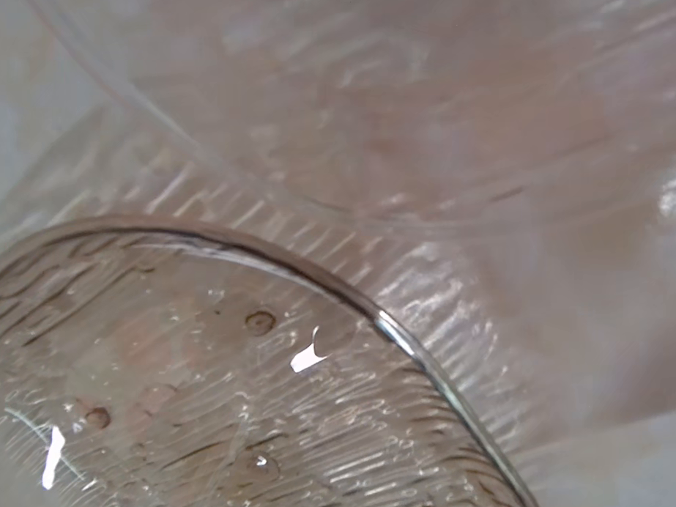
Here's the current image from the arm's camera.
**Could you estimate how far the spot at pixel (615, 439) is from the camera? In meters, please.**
0.101 meters

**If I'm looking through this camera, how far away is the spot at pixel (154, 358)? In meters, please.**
0.130 meters

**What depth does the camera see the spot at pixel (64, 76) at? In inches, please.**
3.9 inches

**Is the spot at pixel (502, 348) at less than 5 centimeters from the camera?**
No

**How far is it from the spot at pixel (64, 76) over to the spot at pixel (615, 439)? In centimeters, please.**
13.2 centimeters

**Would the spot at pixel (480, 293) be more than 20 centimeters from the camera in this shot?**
No

